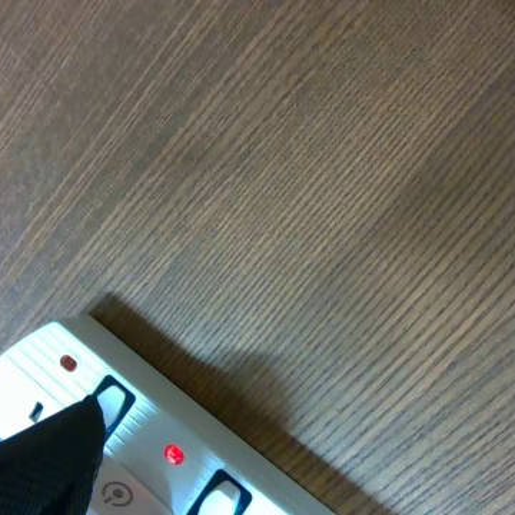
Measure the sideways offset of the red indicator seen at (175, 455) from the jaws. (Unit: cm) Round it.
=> left: 5 cm
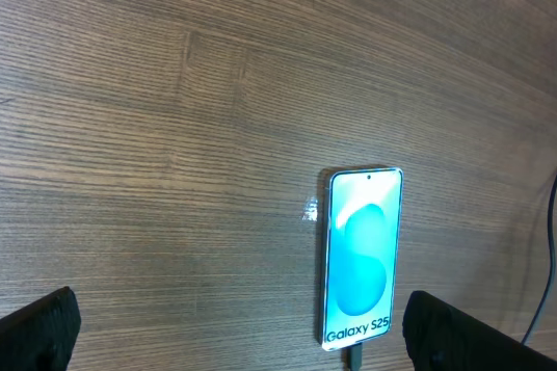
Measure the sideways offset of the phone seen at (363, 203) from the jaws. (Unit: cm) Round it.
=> right: 9 cm
